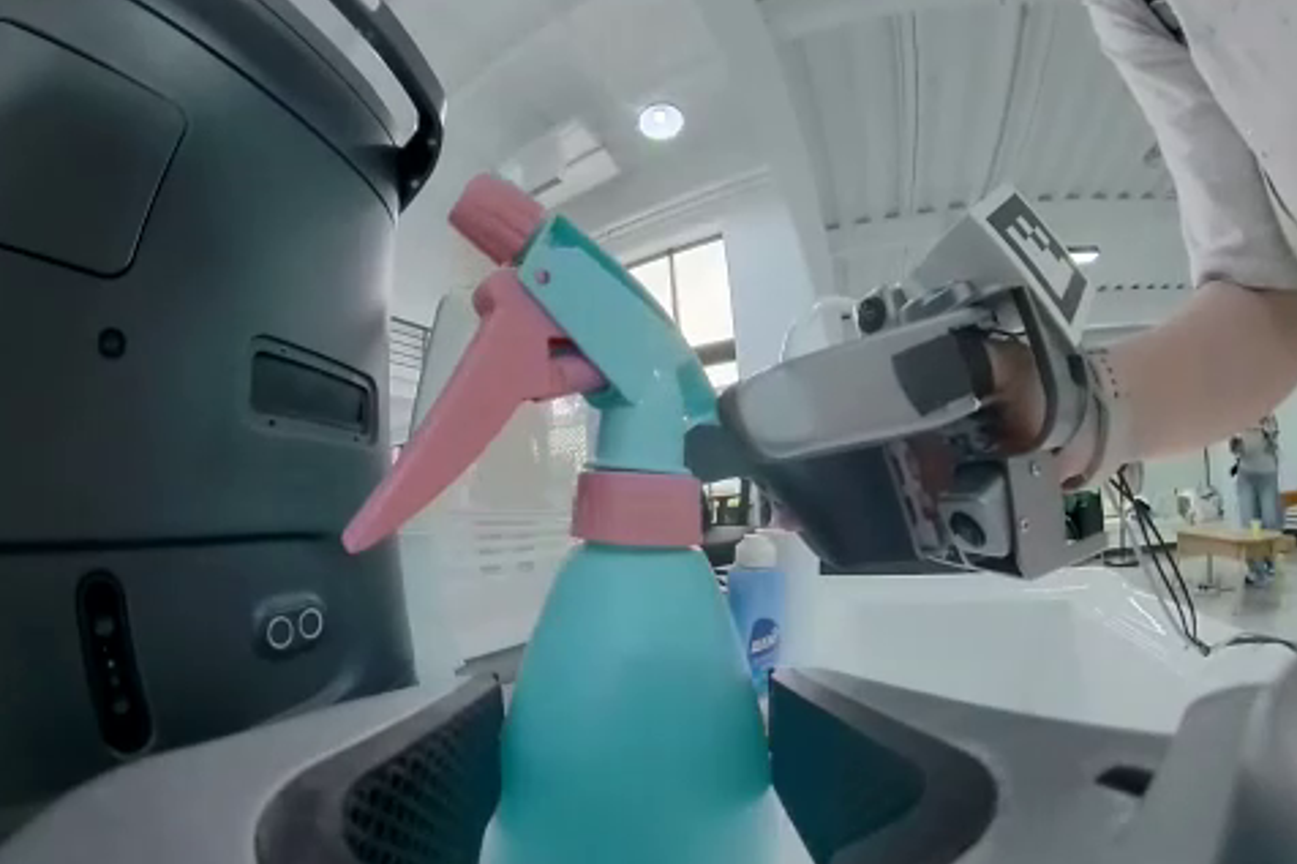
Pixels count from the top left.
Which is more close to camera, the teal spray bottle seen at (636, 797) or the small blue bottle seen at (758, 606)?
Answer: the teal spray bottle
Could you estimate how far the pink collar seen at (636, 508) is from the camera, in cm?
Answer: 8.3 centimeters
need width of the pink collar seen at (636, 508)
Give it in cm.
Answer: 1.5 centimeters
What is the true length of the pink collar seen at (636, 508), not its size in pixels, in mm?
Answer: 27 millimeters
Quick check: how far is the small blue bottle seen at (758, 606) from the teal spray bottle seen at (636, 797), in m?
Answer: 0.216 meters
